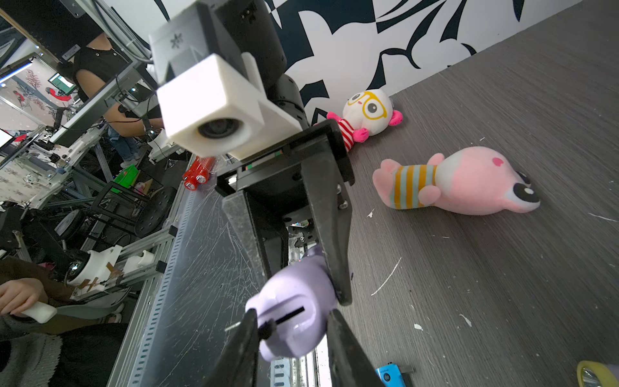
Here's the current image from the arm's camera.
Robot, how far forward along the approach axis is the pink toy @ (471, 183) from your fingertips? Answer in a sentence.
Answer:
The approach depth from the fingertips to the pink toy @ (471, 183) is about 21.3 cm.
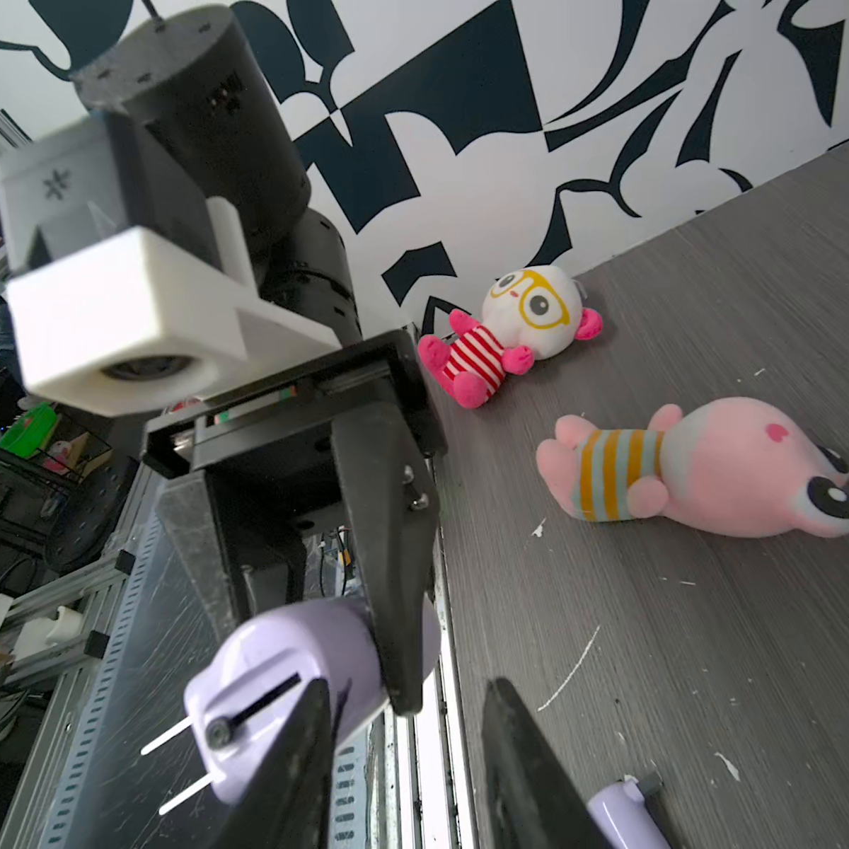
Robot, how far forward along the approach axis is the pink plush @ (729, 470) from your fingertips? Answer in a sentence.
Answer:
The approach depth from the fingertips to the pink plush @ (729, 470) is about 21.6 cm.
